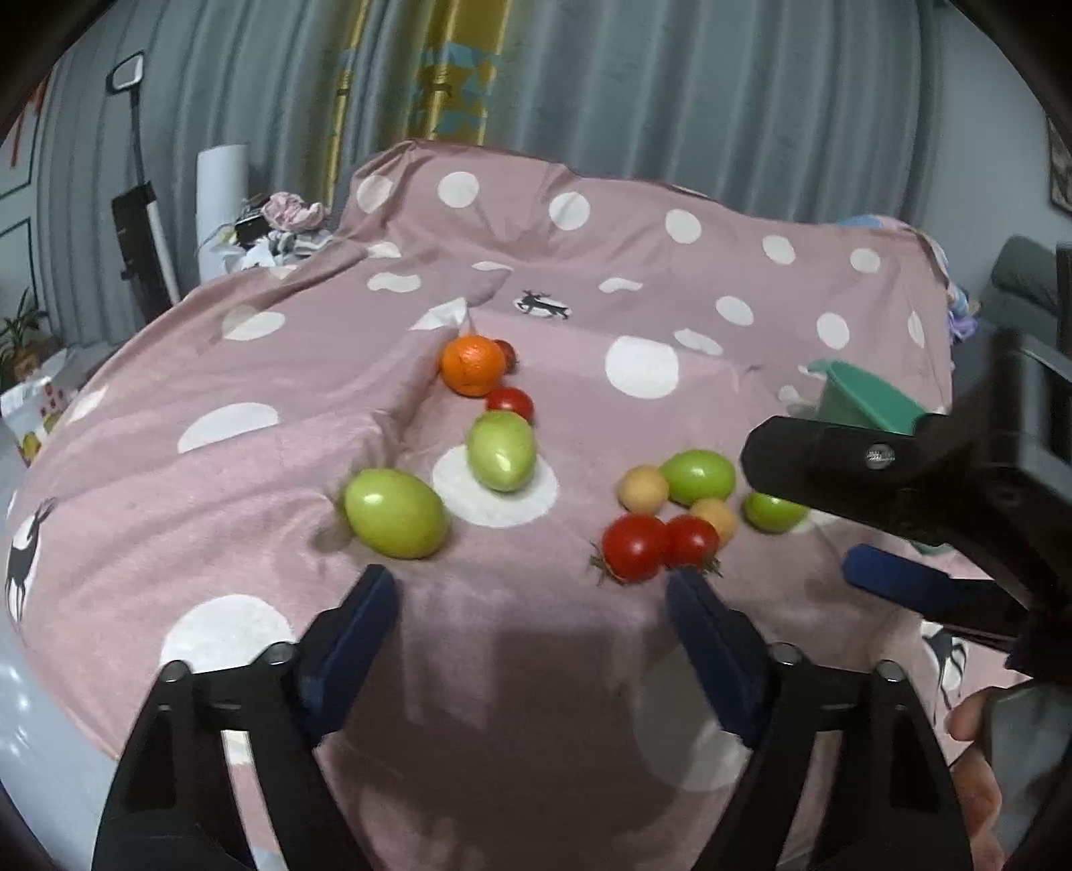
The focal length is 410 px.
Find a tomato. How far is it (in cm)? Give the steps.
Position in the image: (630, 555)
Edge pixels: (618, 582), (648, 515)
Size in the image = √((648 − 618)² + (582 − 515)²) = 73 px
True size ≈ 3.3 cm
Distance = focal length × true size ÷ size in the image = 410 × 3.3 ÷ 73 = 18.5 cm
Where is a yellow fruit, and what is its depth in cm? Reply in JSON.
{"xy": [716, 512], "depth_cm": 19.5}
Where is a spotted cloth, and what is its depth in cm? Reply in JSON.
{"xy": [530, 724], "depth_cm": 11.4}
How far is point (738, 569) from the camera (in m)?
0.186
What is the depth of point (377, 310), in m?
0.384
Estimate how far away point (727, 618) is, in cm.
8.4
